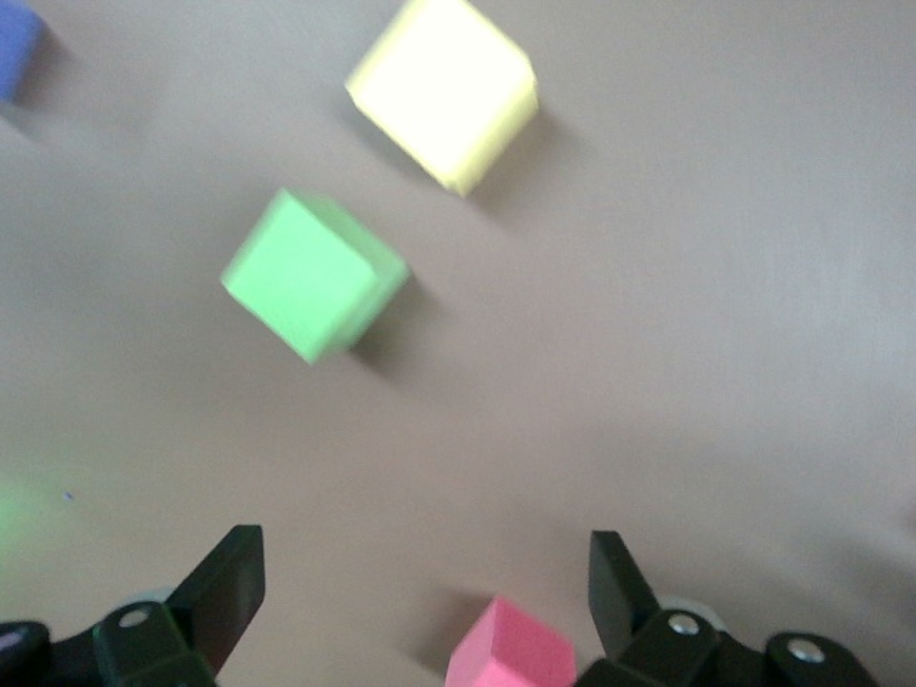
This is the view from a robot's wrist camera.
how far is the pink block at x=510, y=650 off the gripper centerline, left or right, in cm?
right: 3.8
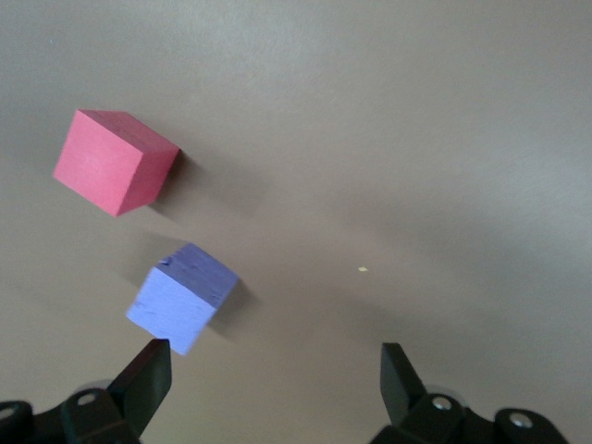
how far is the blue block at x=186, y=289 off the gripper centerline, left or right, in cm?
left: 8.0
